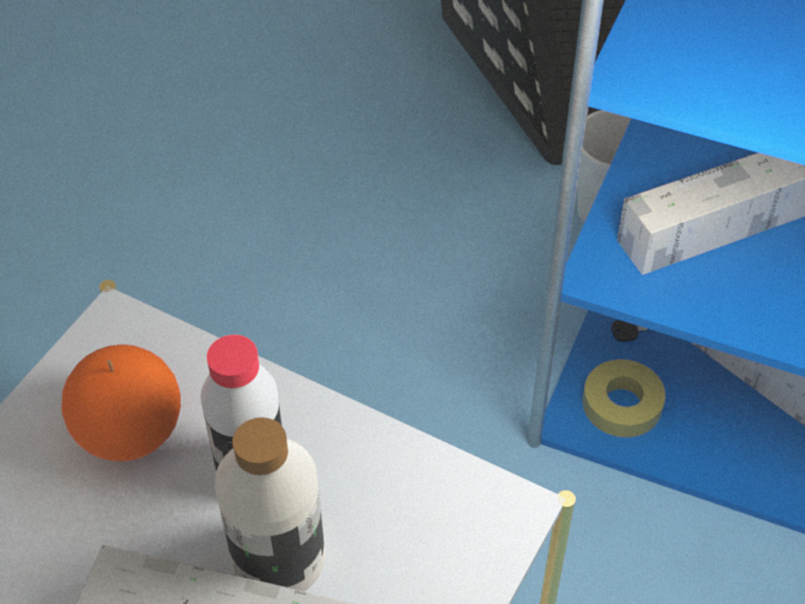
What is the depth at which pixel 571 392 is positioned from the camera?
1.16 m

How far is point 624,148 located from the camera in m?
1.07

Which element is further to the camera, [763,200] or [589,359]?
[589,359]

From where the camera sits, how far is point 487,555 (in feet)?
2.75

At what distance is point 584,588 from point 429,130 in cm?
53.5

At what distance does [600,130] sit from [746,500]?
1.257 ft

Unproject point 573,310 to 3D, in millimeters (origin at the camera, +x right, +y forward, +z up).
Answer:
(159, 1225, -8)

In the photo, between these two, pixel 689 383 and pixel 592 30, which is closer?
pixel 592 30

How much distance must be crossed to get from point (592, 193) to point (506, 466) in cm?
28.8

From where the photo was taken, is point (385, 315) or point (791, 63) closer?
point (791, 63)

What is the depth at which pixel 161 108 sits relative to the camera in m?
1.40

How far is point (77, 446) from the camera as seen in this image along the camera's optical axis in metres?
0.89

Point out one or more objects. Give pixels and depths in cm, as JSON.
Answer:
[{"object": "bottle", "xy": [271, 507], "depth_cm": 74.3}]

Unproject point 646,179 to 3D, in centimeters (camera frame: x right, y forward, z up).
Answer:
(19.4, 104.7, 9.7)

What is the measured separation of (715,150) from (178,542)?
0.53 metres

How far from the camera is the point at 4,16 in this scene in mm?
1496

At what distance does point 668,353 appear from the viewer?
1182 mm

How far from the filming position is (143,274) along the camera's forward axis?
1.25 metres
